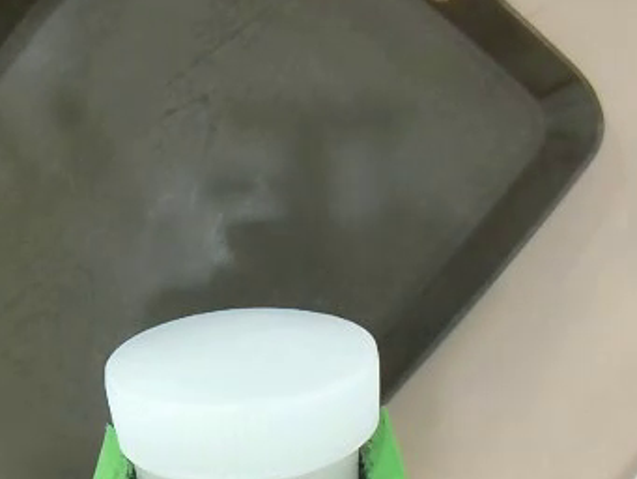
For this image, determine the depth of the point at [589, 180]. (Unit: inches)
13.2in
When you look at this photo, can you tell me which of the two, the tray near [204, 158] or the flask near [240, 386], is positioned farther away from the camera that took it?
the tray
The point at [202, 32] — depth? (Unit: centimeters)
32.5cm
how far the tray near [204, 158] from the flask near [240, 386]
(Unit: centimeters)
22.6cm
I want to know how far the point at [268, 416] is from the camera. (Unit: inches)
4.3in
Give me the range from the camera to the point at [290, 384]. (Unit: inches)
4.5in
